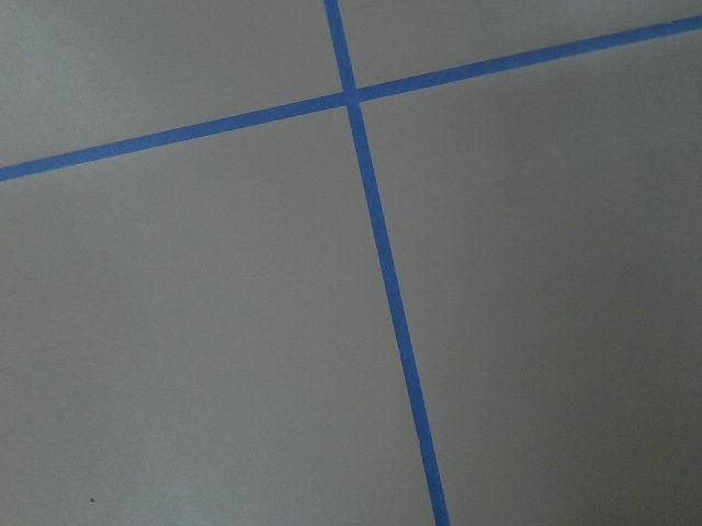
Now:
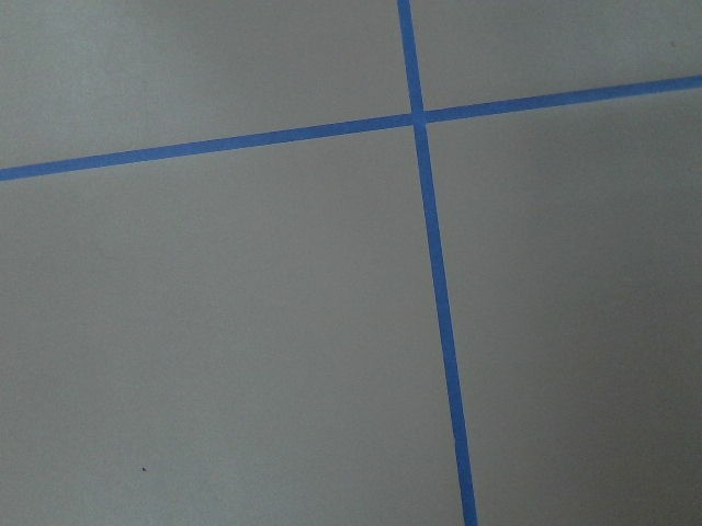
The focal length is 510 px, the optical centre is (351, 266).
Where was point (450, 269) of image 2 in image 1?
[399, 258]
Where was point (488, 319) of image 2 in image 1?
[444, 309]
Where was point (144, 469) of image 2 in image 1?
[92, 501]
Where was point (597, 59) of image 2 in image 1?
[539, 17]
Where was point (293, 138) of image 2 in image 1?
[217, 130]
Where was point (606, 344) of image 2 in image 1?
[570, 324]
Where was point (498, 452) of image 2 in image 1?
[465, 448]
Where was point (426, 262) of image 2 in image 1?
[372, 253]
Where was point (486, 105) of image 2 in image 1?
[423, 77]
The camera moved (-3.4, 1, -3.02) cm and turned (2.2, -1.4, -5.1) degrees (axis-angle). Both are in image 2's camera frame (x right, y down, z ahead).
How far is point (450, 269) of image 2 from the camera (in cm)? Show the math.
In image 1: (399, 258)
Lens distortion: small
Without the rotation = (399, 258) rotated by (-2.2, 1.4, 5.1) degrees = (411, 282)
Disparity in x = 411 − 450 = -39 px
Pixels from centre = 411 − 351 = 60 px
Depth = (focal length × move right − pixels from centre × move ahead) / disparity = (510 × (-3.4) − 60 × (-3.02)) / (-39) = (-1734 − (-181.2)) / (-39) = -1552.8 / (-39) = 39.8 cm
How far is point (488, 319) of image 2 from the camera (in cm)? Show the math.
In image 1: (444, 309)
Lens distortion: small
Without the rotation = (444, 309) rotated by (-2.2, 1.4, 5.1) degrees = (452, 338)
Disparity in x = 452 − 488 = -36 px
Pixels from centre = 452 − 351 = 101 px
Depth = (focal length × move right − pixels from centre × move ahead) / disparity = (510 × (-3.4) − 101 × (-3.02)) / (-36) = (-1734 − (-305.02)) / (-36) = -1428.98 / (-36) = 39.7 cm
